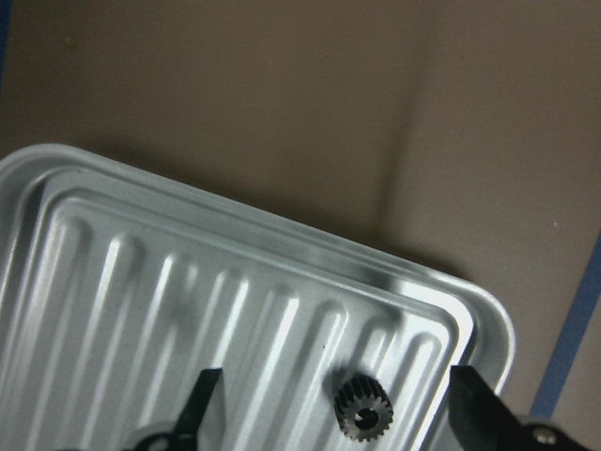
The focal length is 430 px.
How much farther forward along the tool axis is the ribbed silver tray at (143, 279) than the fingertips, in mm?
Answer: 7 mm
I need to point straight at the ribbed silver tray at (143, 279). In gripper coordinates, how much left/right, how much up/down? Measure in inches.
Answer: 2.8 in to the left, 1.5 in up
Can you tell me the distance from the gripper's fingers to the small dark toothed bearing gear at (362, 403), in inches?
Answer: 0.5 in
